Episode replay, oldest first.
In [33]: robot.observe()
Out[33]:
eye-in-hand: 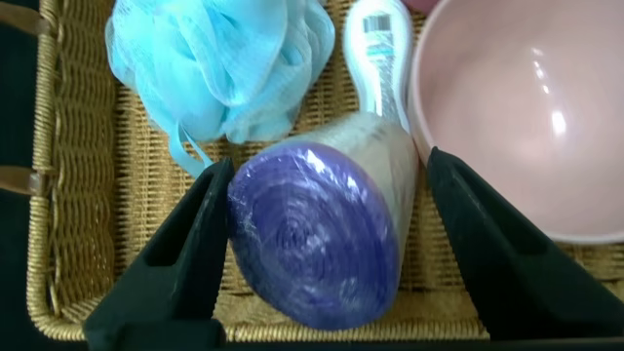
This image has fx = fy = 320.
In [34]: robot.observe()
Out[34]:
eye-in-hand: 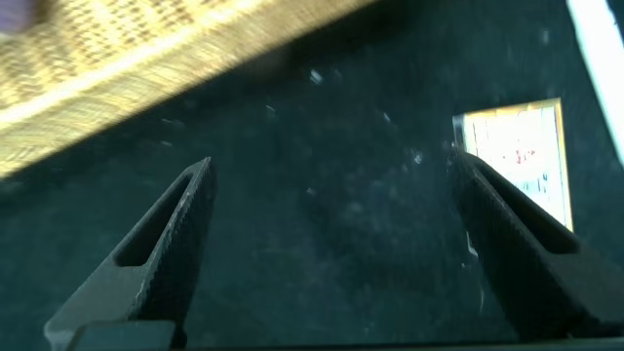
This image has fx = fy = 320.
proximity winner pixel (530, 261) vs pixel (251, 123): pixel (530, 261)
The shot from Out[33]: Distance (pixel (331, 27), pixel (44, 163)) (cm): 20.2
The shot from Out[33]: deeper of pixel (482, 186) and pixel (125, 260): pixel (125, 260)
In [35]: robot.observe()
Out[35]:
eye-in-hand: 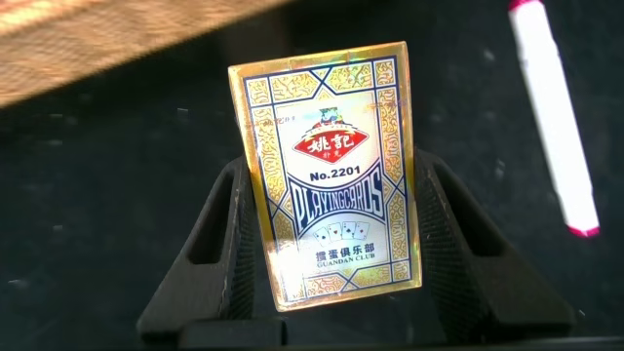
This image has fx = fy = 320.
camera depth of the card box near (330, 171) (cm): 10.8
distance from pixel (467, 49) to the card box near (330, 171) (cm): 14.8
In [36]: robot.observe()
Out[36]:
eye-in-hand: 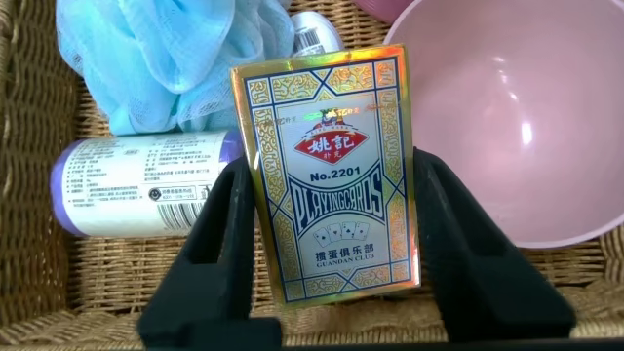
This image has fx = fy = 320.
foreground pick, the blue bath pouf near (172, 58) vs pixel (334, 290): pixel (334, 290)
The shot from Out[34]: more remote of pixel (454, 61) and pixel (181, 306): pixel (454, 61)
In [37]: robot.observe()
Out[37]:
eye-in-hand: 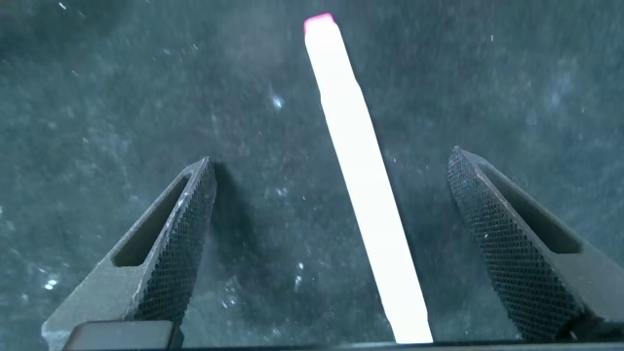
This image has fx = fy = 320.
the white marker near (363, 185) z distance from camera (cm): 12.4
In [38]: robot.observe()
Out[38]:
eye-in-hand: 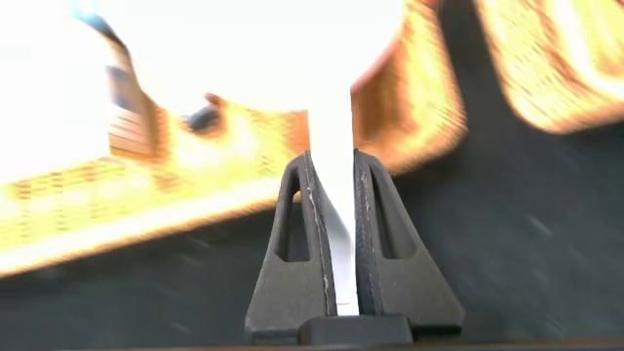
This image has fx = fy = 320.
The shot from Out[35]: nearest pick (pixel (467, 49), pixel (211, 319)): pixel (211, 319)
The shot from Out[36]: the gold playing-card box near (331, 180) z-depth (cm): 11.0
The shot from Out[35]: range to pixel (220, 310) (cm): 6.6
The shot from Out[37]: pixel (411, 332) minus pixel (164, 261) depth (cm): 4.8
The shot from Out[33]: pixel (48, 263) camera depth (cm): 19.5
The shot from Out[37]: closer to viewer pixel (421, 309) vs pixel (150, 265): pixel (150, 265)
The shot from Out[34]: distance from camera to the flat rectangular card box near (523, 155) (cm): 20.1
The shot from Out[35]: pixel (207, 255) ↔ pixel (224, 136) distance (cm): 12.2
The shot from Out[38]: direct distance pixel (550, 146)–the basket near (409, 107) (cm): 12.3
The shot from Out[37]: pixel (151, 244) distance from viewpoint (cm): 8.1
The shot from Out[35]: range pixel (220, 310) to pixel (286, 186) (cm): 5.0
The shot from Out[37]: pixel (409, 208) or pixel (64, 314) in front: pixel (64, 314)
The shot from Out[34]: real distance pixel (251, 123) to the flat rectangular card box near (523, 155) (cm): 18.1
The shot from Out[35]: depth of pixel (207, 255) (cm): 8.1
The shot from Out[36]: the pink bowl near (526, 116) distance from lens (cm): 21.4
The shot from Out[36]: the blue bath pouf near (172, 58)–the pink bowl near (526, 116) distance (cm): 22.5
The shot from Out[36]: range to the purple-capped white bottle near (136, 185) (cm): 17.9
